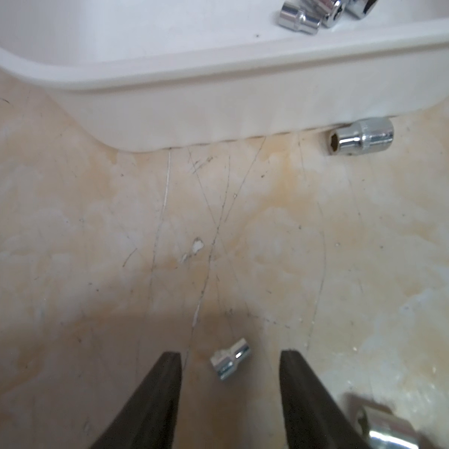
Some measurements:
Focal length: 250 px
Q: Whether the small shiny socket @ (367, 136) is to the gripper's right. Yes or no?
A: Yes.
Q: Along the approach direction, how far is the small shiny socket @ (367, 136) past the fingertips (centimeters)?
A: 7.5 cm.
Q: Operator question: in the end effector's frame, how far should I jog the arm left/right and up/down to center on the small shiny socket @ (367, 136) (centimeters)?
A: Right 7.3 cm / up 6.6 cm.
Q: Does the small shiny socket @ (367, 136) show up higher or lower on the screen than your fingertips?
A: Higher.
